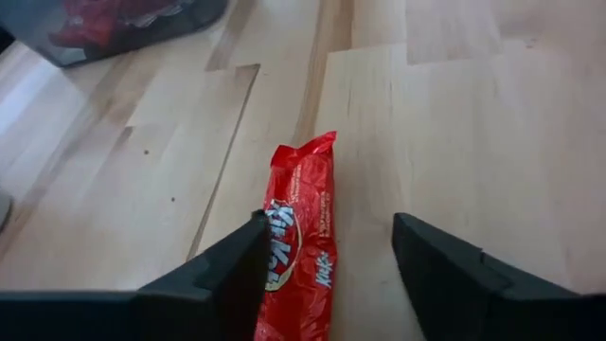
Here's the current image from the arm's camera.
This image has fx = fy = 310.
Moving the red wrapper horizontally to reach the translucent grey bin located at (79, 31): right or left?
left
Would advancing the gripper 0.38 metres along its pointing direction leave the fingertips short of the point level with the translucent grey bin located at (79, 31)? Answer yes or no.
no
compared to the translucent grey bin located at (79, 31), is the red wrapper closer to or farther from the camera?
closer
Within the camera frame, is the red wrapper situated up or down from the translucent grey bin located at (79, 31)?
down
